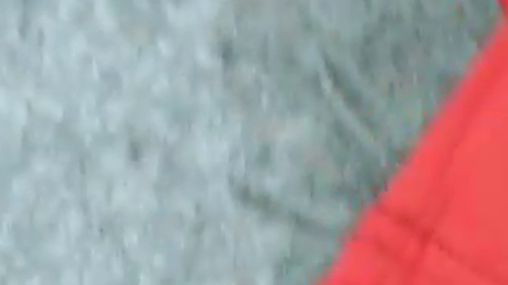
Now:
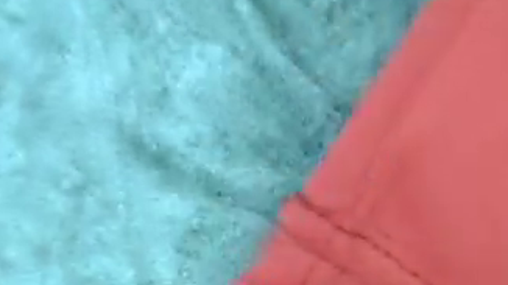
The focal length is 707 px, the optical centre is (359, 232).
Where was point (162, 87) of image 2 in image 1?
[265, 148]
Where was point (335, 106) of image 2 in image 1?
[396, 158]
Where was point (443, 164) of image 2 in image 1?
[481, 198]
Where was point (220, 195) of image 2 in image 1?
[307, 228]
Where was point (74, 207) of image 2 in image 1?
[195, 241]
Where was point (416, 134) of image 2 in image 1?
[459, 176]
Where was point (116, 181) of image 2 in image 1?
[227, 219]
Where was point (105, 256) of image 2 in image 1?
[217, 279]
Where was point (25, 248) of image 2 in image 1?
[156, 274]
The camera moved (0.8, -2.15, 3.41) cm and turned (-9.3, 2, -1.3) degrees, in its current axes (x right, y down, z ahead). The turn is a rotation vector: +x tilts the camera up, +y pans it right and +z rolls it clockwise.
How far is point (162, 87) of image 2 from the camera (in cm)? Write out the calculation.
Match in image 1: (265, 148)
Lens distortion: small
Without the rotation = (265, 148) rotated by (9.3, -2, 1.3) degrees = (239, 25)
Disparity in x = 239 - 162 = 77 px
Pixels from centre = 239 - 359 = -120 px
Depth = (focal length · move right - pixels from centre · move ahead) / disparity = (707 · 0.8 - (-120) · 3.41) / 77 = (565.6 - (-409.2)) / 77 = 974.8 / 77 = 12.7 cm
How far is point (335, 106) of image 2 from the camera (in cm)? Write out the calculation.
Match in image 1: (396, 158)
Lens distortion: small
Without the rotation = (396, 158) rotated by (9.3, -2, 1.3) degrees = (375, 40)
Disparity in y = 40 - 106 = -66 px
Pixels from centre = 40 - 232 = -192 px
Depth = (focal length · move down - pixels from centre · move ahead) / disparity = (707 · (-2.15) - (-192) · 3.41) / (-66) = (-1520.05 - (-654.72)) / (-66) = -865.33 / (-66) = 13.1 cm
